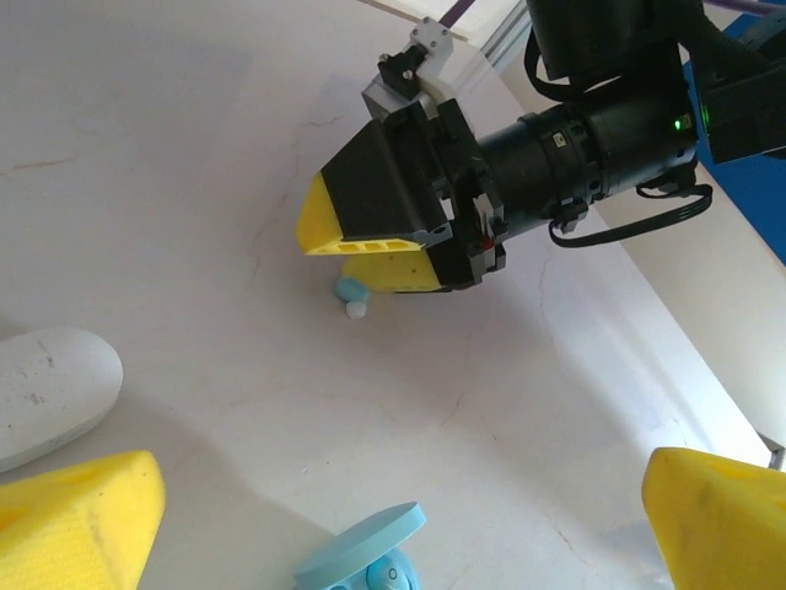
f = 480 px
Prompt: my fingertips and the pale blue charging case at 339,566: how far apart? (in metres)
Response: roughly 0.100 metres

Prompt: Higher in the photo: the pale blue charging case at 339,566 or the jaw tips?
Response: the jaw tips

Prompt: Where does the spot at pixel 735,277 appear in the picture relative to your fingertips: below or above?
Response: above

